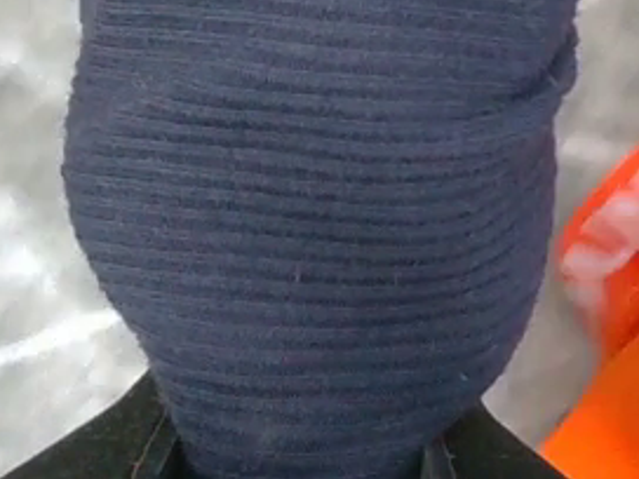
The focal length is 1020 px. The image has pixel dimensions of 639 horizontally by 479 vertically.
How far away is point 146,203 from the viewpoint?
0.293 ft

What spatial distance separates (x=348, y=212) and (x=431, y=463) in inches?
0.96

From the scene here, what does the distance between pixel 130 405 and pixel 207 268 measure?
0.027 meters

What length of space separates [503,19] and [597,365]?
228mm

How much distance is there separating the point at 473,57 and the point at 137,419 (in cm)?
5.0

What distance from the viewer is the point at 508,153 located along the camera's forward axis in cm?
9.1

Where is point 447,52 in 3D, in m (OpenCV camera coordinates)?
(0.011, -0.016, 0.085)

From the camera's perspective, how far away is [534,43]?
89mm

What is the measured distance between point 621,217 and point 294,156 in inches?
8.54

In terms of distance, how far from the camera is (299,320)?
0.300ft

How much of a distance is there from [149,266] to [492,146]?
0.032 meters

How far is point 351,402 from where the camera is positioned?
9.5cm

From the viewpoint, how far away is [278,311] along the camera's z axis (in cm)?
9.1

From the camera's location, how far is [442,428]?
100mm

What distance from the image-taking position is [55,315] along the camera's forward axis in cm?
28.8

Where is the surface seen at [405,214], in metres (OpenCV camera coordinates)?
(0.008, -0.002, 0.089)

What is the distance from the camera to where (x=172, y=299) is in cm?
9.2

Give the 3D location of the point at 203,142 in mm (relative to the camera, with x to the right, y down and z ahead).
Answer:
(-10, -8, 86)
